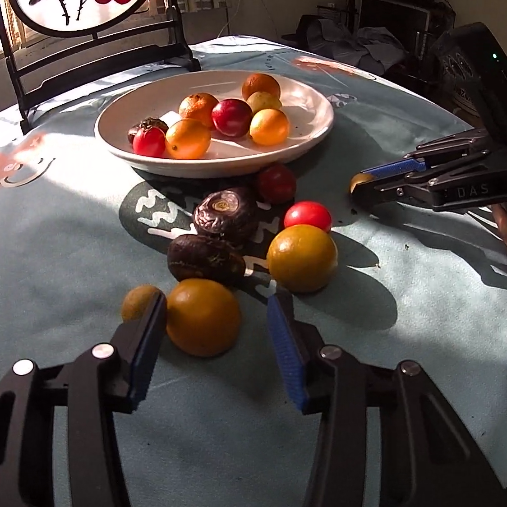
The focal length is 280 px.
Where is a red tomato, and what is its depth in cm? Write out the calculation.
Pixel: (308, 215)
Edges: (285, 213), (331, 217)
Size in pixels = sqrt((331 - 285)**2 + (217 - 213)**2) = 46 px
True size ~ 3.0 cm
Depth = focal length * true size / size in pixels = 280 * 3.0 / 46 = 18.3 cm
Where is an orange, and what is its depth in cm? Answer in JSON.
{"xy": [203, 316], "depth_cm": 12.1}
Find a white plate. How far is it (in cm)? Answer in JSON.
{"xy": [306, 122], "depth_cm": 27.9}
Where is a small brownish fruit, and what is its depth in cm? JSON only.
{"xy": [136, 301], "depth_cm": 13.4}
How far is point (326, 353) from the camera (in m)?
0.071
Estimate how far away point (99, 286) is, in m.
0.167
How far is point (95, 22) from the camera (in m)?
0.379
